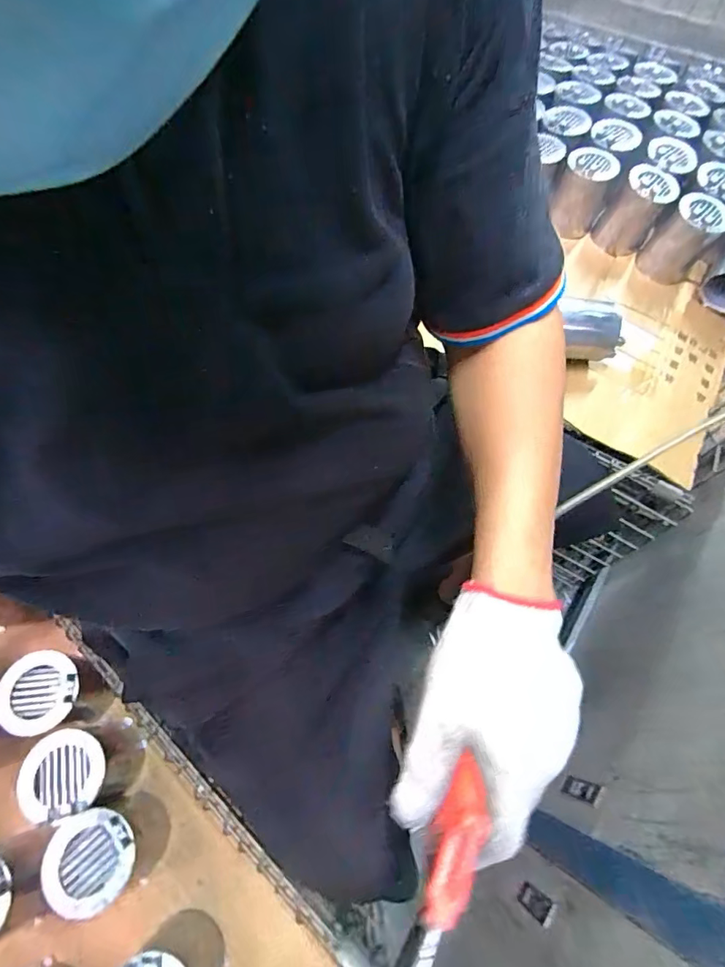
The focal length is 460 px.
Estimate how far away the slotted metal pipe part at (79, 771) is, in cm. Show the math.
Edges: (15, 795), (144, 745)
Physical span ≈ 16.6 cm
Span in the image = √((144 − 15)² + (795 − 745)²) = 138 px
Distance from the camera = focal length × physical span ÷ span in the image = 460 × 16.6 ÷ 138 = 55.3 cm
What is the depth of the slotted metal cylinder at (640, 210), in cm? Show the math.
Edges: (663, 170), (609, 254)
Physical span ≈ 17.9 cm
Span in the image = √((663 − 609)² + (254 − 170)²) = 100 px
Distance from the camera = focal length × physical span ÷ span in the image = 460 × 17.9 ÷ 100 = 82.3 cm
